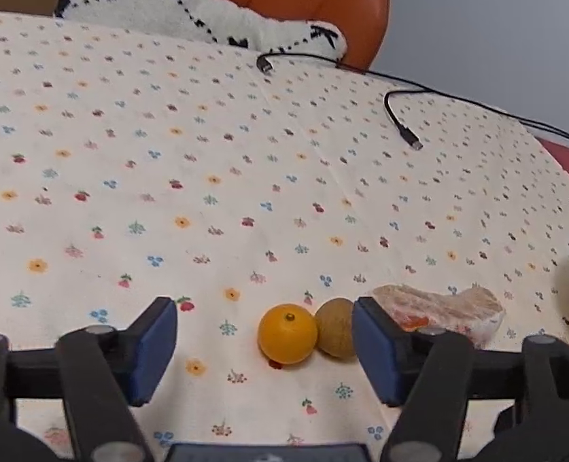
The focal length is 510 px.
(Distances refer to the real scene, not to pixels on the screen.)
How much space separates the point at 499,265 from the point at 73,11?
2.225 ft

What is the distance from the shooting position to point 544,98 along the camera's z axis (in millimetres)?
1090

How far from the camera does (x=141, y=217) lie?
24.5 cm

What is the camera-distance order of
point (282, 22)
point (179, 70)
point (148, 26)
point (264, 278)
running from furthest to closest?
point (282, 22)
point (148, 26)
point (179, 70)
point (264, 278)

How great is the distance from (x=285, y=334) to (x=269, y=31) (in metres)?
0.67

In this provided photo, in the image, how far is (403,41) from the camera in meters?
1.56

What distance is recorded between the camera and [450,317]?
9.43 inches

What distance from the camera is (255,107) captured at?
384 mm

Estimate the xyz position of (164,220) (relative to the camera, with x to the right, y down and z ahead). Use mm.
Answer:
(-60, -5, 249)

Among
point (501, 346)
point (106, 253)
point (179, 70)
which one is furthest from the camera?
point (179, 70)

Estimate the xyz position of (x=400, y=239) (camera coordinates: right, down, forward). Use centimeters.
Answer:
(7.3, 0.6, 31.5)

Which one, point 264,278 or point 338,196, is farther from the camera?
point 338,196

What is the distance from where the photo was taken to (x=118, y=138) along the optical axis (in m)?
0.29

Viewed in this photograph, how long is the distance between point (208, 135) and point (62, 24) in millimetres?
187

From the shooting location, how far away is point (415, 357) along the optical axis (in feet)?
0.36

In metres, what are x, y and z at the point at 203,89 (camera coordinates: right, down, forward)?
(-0.062, -0.108, 0.375)

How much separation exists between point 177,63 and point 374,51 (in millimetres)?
495

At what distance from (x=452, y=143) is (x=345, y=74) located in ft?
0.45

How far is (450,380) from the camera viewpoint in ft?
0.28

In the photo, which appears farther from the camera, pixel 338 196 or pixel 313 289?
pixel 338 196

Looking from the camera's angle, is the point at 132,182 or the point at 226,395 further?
the point at 132,182

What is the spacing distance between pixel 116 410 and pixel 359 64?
31.63 inches

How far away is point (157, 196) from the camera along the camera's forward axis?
262mm
